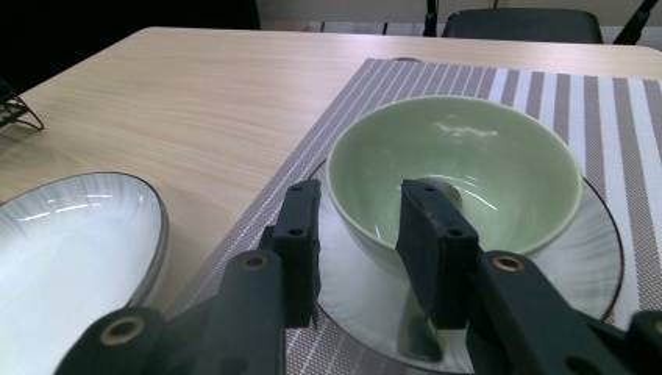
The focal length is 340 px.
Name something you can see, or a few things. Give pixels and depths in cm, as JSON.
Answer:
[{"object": "white saucer", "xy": [600, 258], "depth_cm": 17.2}, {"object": "striped placemat", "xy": [500, 83], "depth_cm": 34.2}, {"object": "small green bowl", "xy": [456, 167], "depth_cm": 22.1}]

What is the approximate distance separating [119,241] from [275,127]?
17.4cm

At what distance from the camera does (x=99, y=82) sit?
0.509 metres

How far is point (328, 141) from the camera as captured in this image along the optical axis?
0.319 m

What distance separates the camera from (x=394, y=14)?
58.34 inches

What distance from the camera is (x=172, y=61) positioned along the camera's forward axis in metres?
0.519

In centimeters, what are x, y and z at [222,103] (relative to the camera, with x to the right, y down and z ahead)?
(-12.8, -9.8, 40.2)

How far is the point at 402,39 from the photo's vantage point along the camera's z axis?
0.449 metres

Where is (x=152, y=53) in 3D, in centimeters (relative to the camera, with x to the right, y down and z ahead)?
(-29.4, -21.9, 55.8)

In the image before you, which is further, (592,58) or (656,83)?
(592,58)

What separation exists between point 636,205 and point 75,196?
0.412 metres

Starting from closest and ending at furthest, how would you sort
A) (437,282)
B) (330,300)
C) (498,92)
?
1. (437,282)
2. (330,300)
3. (498,92)

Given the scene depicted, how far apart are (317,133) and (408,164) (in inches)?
4.98

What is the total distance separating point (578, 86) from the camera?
31.9 centimetres

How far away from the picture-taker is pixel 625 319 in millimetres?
175

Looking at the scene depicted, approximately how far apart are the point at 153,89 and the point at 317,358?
16.69 inches

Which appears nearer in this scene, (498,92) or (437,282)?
(437,282)

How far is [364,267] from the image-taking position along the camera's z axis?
20.9 centimetres
